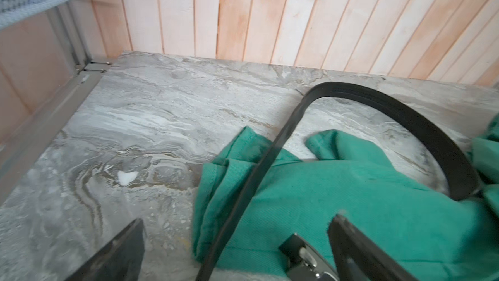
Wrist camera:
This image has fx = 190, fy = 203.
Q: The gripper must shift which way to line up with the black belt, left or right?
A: right
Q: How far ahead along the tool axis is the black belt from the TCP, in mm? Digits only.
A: 141
